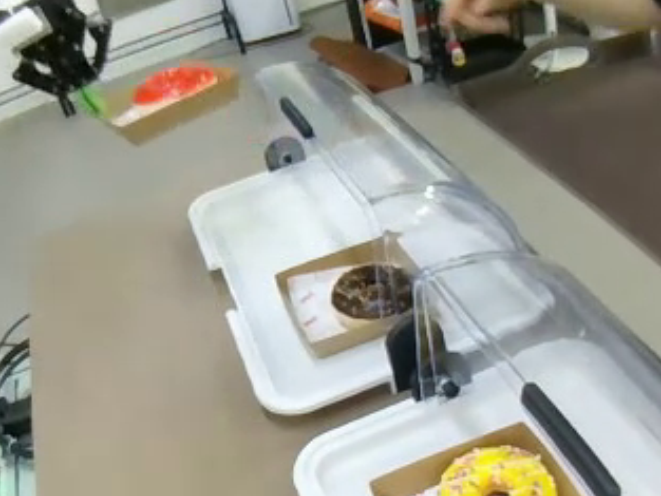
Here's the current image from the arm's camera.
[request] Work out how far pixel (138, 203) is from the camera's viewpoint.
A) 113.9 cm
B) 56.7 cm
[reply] A)
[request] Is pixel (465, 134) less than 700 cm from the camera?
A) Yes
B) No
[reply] A)
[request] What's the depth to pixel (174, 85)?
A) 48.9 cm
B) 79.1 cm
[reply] B)
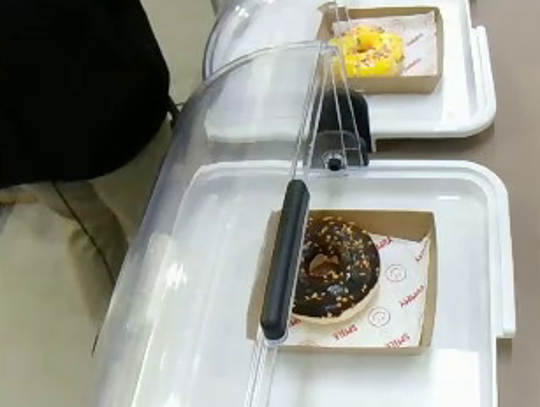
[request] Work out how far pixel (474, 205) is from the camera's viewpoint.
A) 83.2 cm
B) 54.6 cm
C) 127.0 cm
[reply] B)
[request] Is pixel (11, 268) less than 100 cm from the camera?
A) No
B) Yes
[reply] A)
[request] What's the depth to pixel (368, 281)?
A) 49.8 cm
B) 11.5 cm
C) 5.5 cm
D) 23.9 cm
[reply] A)
